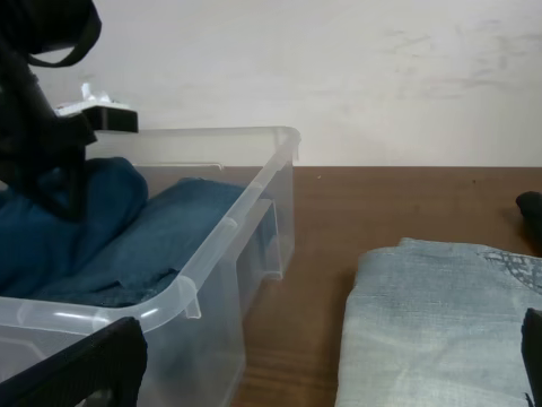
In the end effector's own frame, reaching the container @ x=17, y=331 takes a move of 163 mm to the left, 74 mm down and 76 mm forward.
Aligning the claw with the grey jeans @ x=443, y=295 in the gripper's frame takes 92 mm to the right and 106 mm down.
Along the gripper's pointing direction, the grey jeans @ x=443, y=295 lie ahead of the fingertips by 149 mm.
